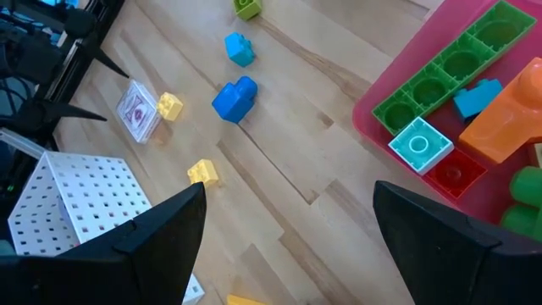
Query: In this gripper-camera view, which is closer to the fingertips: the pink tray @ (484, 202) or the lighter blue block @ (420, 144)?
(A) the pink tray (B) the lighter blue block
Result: B
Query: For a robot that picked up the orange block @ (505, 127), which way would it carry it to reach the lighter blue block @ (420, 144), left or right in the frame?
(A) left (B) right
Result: A
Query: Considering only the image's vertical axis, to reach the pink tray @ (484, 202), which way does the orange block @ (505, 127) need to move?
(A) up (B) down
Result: B
